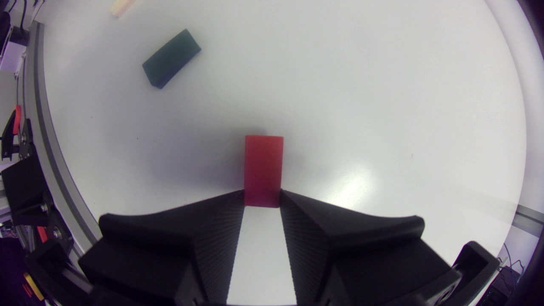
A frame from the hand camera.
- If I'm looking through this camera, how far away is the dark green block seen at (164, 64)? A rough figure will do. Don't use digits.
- eleven centimetres
